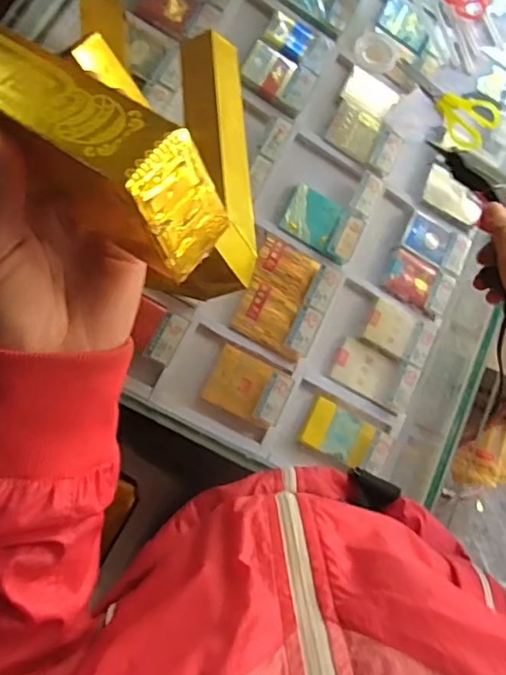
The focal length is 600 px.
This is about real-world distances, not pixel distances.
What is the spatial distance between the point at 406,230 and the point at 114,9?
42.8 cm

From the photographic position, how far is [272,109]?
69.4 cm

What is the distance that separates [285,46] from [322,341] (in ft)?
1.21

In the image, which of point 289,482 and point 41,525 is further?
point 289,482

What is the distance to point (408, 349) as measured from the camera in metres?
0.74

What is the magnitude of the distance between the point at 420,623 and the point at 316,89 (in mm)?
624

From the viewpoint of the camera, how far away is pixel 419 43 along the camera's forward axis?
2.532 feet

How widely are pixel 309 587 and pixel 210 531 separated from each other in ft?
0.23

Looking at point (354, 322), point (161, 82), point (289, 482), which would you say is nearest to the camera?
point (289, 482)

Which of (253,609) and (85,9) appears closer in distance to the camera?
(253,609)

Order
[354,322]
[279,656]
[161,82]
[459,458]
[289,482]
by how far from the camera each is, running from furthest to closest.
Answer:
[459,458] > [354,322] > [161,82] > [289,482] > [279,656]

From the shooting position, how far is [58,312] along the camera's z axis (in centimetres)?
28.1

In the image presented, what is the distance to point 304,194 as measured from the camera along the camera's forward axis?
723 mm

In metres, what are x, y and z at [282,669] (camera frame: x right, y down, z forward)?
(0.012, 0.123, 0.247)

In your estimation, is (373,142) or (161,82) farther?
(373,142)

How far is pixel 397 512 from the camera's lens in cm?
46.8

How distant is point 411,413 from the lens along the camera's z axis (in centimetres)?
73.6

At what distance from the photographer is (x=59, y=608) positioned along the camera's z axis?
30.5 cm

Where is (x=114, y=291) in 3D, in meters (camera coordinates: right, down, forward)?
(-0.067, -0.024, 0.293)

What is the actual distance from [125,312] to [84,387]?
40 millimetres

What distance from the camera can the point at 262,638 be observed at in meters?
0.26

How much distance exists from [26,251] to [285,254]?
0.47 meters

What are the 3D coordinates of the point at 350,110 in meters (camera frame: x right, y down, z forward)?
(0.126, -0.292, 0.735)
